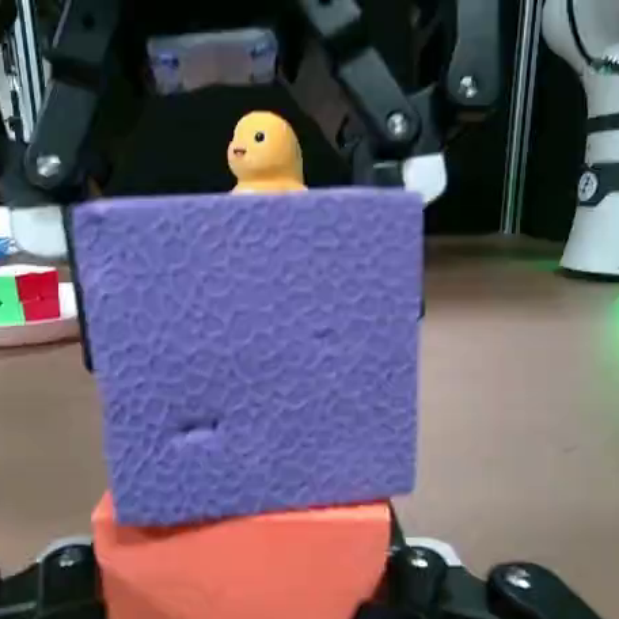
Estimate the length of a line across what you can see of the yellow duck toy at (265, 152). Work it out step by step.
Physical size ≈ 11.1 cm
Endpoints: (229, 156), (299, 149)
Size in pixels = √((299 - 229)² + (156 - 149)²) = 70 px
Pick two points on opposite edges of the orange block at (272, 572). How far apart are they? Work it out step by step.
Physical size ≈ 5.3 cm
Endpoints: (101, 572), (382, 572)
Size in pixels = 382 - 101 = 281 px
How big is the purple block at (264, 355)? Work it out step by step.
Physical size ≈ 5.3 cm
Endpoints: (93, 364), (416, 348)
Size in pixels = √((416 - 93)² + (364 - 348)²) = 323 px
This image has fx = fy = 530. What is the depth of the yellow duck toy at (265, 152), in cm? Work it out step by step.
Depth = focal length · physical size / size in pixels = 530 · 11.1 / 70 = 84.0 cm
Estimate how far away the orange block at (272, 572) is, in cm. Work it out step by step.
Depth = focal length · physical size / size in pixels = 530 · 5.3 / 281 = 10.0 cm
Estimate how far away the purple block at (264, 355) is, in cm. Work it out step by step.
Depth = focal length · physical size / size in pixels = 530 · 5.3 / 323 = 8.7 cm
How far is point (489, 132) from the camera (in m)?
1.283
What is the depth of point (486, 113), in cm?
11.8
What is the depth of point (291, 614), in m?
0.100
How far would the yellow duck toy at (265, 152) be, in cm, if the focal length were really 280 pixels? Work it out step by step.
Depth = focal length · physical size / size in pixels = 280 · 11.1 / 70 = 44.4 cm
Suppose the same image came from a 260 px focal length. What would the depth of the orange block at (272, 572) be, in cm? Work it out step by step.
Depth = focal length · physical size / size in pixels = 260 · 5.3 / 281 = 4.9 cm
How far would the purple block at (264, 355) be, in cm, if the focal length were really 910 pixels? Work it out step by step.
Depth = focal length · physical size / size in pixels = 910 · 5.3 / 323 = 14.9 cm
